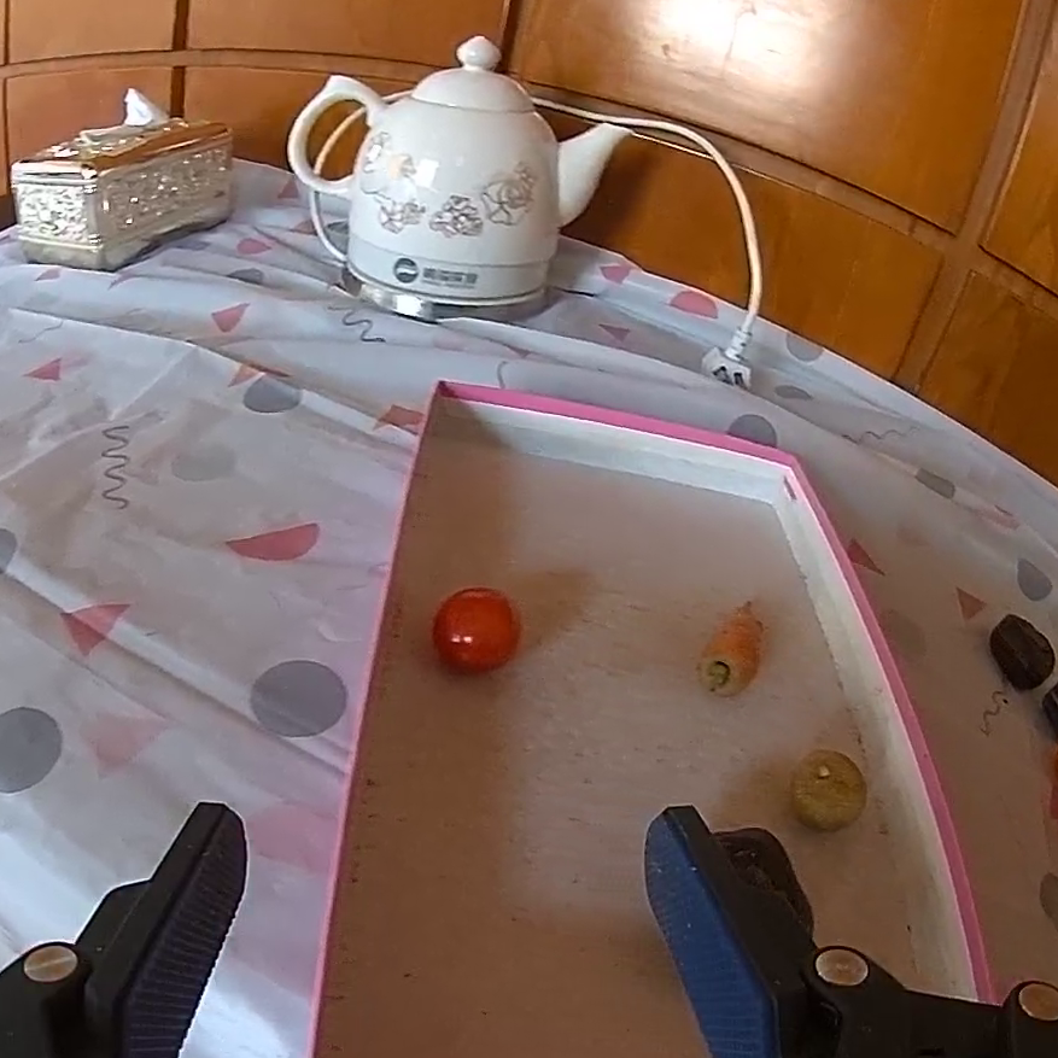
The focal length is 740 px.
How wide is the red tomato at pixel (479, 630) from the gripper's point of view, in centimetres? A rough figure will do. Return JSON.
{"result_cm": 3}
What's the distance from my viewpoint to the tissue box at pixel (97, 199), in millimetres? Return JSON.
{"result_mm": 454}
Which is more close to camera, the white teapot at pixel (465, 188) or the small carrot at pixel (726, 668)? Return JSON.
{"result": "small carrot"}
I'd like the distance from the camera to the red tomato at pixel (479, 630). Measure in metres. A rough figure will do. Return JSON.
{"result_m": 0.24}
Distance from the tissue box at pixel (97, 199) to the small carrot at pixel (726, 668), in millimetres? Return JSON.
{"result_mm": 536}
